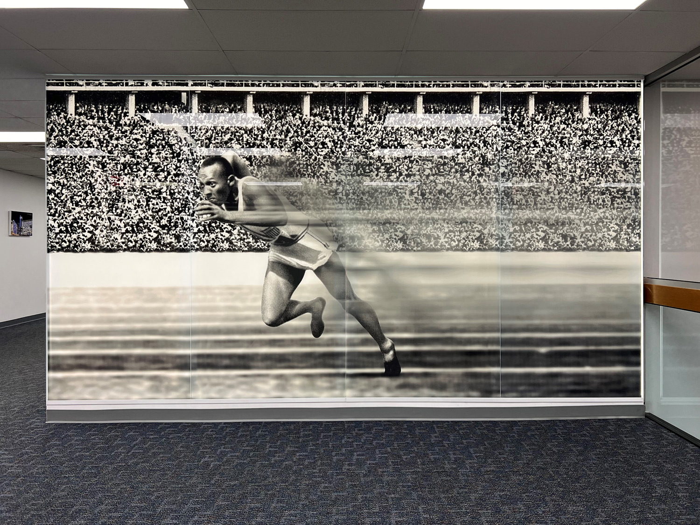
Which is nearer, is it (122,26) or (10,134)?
(122,26)

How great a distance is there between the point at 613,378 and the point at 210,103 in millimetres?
4138

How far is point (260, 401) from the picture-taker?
4.14 m

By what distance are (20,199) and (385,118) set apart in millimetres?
8517

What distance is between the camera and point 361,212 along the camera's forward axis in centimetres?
414

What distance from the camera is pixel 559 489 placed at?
2.89 m

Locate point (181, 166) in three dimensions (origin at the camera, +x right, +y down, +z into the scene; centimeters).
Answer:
(-142, -81, 413)

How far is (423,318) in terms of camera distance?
4180 mm

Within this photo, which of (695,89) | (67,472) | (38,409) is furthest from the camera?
(38,409)

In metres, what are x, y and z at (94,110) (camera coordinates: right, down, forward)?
(-2.13, -1.27, 4.11)

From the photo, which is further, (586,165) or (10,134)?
(10,134)

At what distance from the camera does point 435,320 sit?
13.7 feet

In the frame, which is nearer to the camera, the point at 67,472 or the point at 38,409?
the point at 67,472

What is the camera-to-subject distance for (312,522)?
8.42 feet

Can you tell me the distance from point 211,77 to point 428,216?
216 centimetres

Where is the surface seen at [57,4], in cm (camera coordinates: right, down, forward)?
(-172, -152, 289)

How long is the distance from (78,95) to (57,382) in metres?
2.42

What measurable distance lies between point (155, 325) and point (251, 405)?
3.46 ft

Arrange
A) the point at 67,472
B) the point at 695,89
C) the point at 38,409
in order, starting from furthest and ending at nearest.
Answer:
the point at 38,409 > the point at 695,89 > the point at 67,472

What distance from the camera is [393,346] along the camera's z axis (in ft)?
13.7

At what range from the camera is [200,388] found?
4.17m

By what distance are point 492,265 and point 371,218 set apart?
1099 millimetres

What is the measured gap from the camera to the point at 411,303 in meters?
4.18
